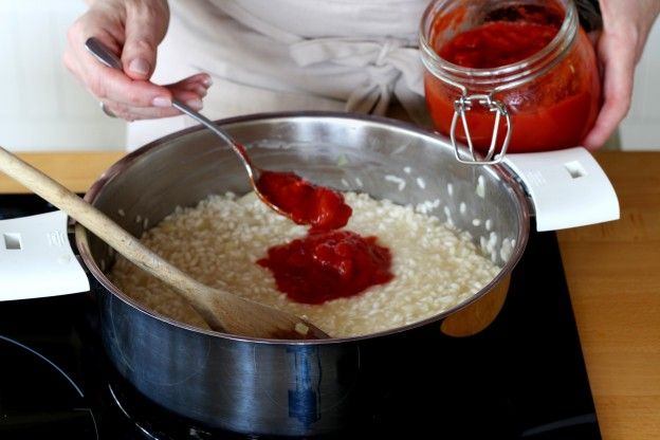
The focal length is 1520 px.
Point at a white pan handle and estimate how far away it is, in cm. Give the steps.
Location: (566, 187)
Endpoints: (505, 158), (619, 215)
Size in the image = sqrt((619 - 505)^2 + (215 - 158)^2) = 127 px
Actual size ≈ 7.0 cm
Depth = focal length * actual size / size in the image = 1520 * 7.0 / 127 = 83.8 cm
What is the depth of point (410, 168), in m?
0.931
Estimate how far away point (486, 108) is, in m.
0.858
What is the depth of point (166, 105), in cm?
85.0
